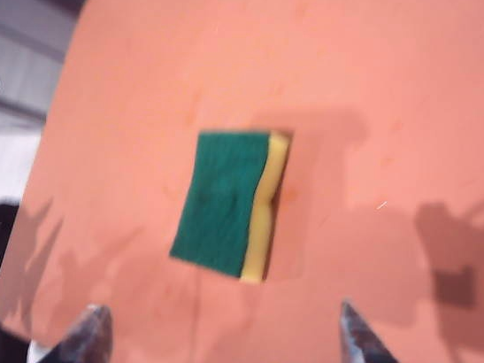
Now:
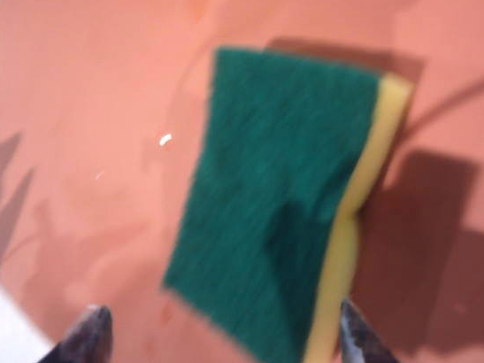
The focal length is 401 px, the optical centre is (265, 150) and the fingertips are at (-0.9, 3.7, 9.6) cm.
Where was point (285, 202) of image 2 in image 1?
[233, 195]
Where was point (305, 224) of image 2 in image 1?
[242, 202]
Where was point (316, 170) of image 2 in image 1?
[246, 177]
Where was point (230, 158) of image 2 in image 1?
[207, 181]
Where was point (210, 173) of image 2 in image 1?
[197, 188]
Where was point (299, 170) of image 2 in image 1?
[239, 179]
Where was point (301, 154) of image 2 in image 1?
[239, 172]
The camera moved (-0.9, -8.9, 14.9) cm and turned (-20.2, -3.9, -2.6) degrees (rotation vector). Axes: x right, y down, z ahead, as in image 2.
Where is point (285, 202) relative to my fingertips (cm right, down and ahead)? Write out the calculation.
Same point in image 1: (233, 195)
Lens distortion: small
With the camera's turn undone = (233, 195) rotated by (20.2, 3.9, 2.6) degrees = (261, 51)
Parallax in y = 51 - 202 = -151 px
Pixels from centre = 51 - 150 = -99 px
Depth = (focal length · move down - pixels from centre · move ahead) / parallax = (401 · (-8.9) - (-99) · 14.9) / (-151) = (-3568.9 - (-1475.1)) / (-151) = -2093.8 / (-151) = 13.9 cm
Right of the camera = (x - centre x) · depth / focal length = (285 - 265) · 13.9 / 401 = 0.7 cm
Down from the camera = (y - centre y) · depth / focal length = (202 - 150) · 13.9 / 401 = 1.8 cm
From the fingertips = (right, down, depth) - fingertips = (0.7, 1.8, 13.9) - (-0.9, 3.7, 9.6) = (1.6, -1.9, 4.3) cm
Would closing now pinch that exact spot? no
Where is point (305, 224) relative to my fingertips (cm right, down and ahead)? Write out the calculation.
Same point in image 1: (242, 202)
Lens distortion: small
With the camera's turn undone = (242, 202) rotated by (20.2, 3.9, 2.6) degrees = (270, 58)
Parallax in y = 58 - 224 = -166 px
Pixels from centre = 58 - 150 = -92 px
Depth = (focal length · move down - pixels from centre · move ahead) / parallax = (401 · (-8.9) - (-92) · 14.9) / (-166) = (-3568.9 - (-1370.8)) / (-166) = -2198.1 / (-166) = 13.2 cm
Right of the camera = (x - centre x) · depth / focal length = (305 - 265) · 13.2 / 401 = 1.3 cm
Down from the camera = (y - centre y) · depth / focal length = (224 - 150) · 13.2 / 401 = 2.4 cm
From the fingertips = (right, down, depth) - fingertips = (1.3, 2.4, 13.2) - (-0.9, 3.7, 9.6) = (2.2, -1.3, 3.6) cm
Would closing now pinch that exact spot? no
